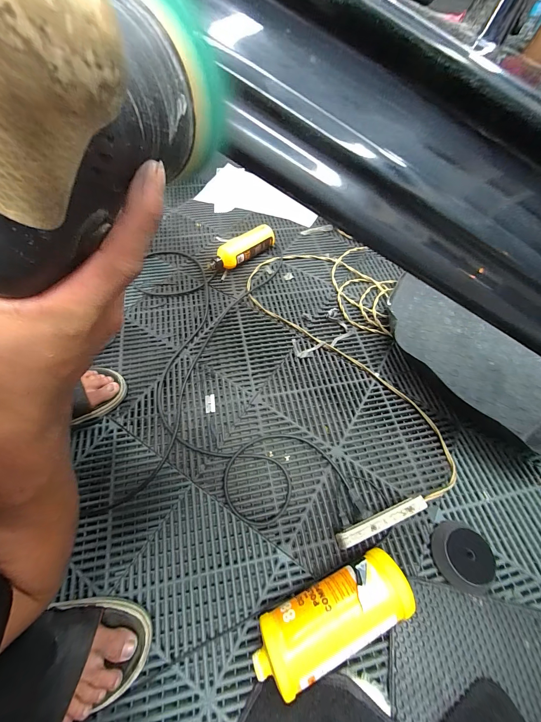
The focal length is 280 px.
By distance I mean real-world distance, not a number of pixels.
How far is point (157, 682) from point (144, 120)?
593 millimetres

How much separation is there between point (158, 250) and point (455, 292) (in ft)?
2.652

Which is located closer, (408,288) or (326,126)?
(326,126)

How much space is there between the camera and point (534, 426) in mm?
550

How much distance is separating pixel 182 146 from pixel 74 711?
1.896 ft

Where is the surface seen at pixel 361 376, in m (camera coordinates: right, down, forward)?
(0.202, 0.035, 0.629)

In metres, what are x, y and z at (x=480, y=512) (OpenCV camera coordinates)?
(0.362, 0.262, 0.487)

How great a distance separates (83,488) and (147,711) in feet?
1.023

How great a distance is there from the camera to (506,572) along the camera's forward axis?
0.443 m

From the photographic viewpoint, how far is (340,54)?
170 mm

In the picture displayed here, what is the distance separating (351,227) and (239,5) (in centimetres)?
15.0

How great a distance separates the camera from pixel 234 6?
0.568 feet

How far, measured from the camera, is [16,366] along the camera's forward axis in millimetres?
143

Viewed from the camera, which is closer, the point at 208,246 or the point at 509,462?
the point at 509,462

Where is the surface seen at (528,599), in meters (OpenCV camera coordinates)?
(0.387, 0.357, 0.422)

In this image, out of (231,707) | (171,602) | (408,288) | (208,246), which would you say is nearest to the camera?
(231,707)

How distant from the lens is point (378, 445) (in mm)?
555

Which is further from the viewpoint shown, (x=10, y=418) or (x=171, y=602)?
(x=171, y=602)

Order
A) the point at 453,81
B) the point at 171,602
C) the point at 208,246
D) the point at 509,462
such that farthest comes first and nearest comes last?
the point at 208,246 → the point at 509,462 → the point at 171,602 → the point at 453,81

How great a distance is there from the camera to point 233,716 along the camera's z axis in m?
0.356

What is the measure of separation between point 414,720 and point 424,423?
0.413m

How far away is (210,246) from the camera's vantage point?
0.813m

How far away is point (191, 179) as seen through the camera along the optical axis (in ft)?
3.085
